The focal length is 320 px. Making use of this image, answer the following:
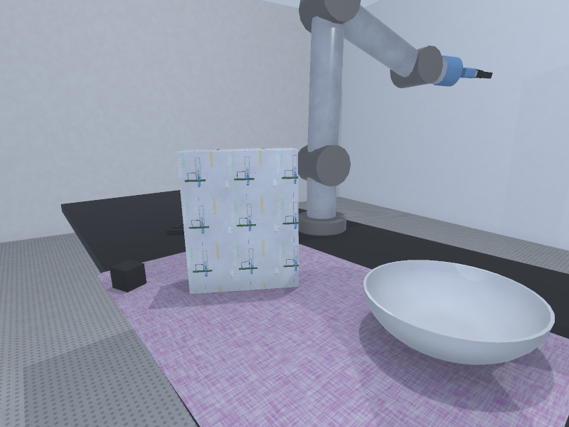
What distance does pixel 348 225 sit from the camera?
80.8 cm

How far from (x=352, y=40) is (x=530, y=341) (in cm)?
67.2

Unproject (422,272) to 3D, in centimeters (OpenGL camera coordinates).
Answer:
(18.4, -8.0, -43.3)

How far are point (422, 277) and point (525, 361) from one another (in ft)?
0.458

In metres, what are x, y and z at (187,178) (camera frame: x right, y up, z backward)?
(-0.128, 0.046, -0.428)

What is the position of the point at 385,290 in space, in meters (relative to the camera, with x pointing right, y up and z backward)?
(0.129, -0.098, -0.412)

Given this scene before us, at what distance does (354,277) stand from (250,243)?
17.8 centimetres

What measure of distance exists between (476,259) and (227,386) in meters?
0.493

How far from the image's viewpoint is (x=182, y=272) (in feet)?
1.773

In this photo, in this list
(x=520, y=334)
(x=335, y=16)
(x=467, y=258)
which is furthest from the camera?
(x=335, y=16)

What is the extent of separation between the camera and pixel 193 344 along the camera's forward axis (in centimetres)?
35.3

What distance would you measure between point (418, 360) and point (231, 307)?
23.0 cm

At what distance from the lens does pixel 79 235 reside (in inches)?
31.93

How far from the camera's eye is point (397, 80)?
2.886 feet

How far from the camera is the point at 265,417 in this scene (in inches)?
10.27

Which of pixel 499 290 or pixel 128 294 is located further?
pixel 128 294

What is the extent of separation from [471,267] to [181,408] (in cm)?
114.9

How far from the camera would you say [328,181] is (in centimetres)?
69.9

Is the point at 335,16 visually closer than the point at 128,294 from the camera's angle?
No

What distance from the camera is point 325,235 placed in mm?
721

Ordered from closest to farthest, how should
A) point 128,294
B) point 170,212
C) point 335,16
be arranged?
point 128,294 < point 335,16 < point 170,212

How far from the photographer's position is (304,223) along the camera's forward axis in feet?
2.395

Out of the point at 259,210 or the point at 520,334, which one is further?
the point at 259,210
